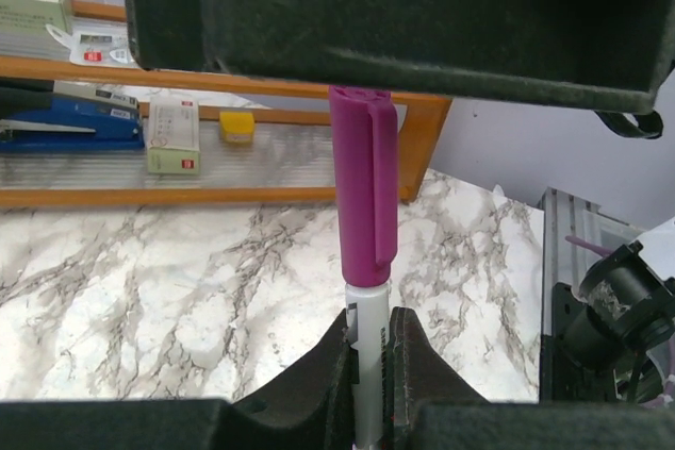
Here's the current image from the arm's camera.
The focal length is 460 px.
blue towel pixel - Not in the image
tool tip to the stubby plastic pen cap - 6.7 cm
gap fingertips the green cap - No green cap in this image
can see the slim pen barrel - Yes
